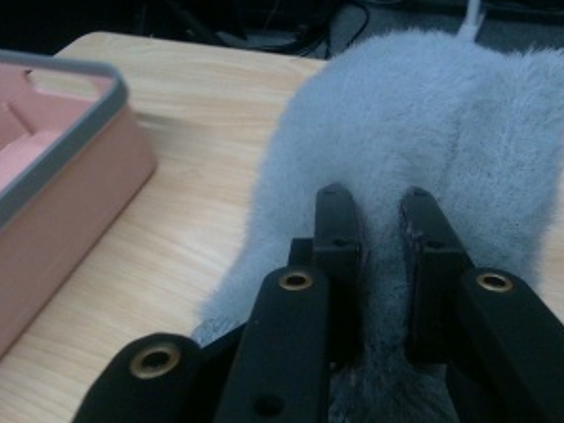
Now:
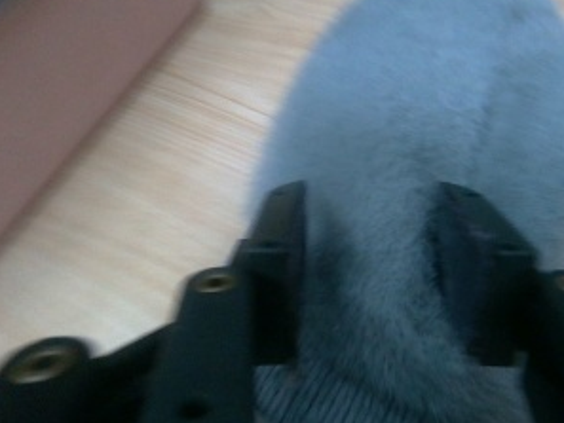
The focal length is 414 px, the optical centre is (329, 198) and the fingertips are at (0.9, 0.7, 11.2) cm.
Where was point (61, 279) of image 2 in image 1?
[49, 379]
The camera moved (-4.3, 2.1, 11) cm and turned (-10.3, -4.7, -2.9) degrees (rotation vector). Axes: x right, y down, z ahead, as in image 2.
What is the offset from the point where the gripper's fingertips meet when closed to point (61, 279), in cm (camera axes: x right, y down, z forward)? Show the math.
Same point in image 1: (49, 379)
Lens distortion: small
Without the rotation = (49, 379) rotated by (10.3, 4.7, 2.9) degrees = (103, 278)
Disparity in x = 103 - 61 = 42 px
Pixels from centre = 103 - 329 = -226 px
Depth = (focal length * move right - pixels from centre * move ahead) / disparity = (414 * (-4.3) - (-226) * 11) / 42 = (-1780.2 - (-2486)) / 42 = 705.8 / 42 = 16.8 cm
Right of the camera = (x - centre x) * depth / focal length = (61 - 329) * 16.8 / 414 = -10.9 cm
Down from the camera = (y - centre y) * depth / focal length = (279 - 198) * 16.8 / 414 = 3.3 cm
Offset = (right, down, depth) - fingertips = (-10.9, 3.3, 16.8) - (0.9, 0.7, 11.2) = (-11.8, 2.6, 5.6) cm
Between the fingers? no
